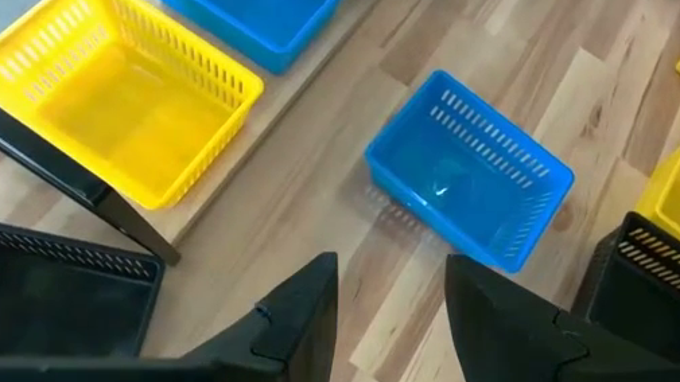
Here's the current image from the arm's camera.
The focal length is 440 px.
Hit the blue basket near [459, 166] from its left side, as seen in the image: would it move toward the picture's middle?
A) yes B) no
B) no
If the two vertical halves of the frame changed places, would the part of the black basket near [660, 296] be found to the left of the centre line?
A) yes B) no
A) yes
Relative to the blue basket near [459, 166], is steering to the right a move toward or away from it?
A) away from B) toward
B) toward
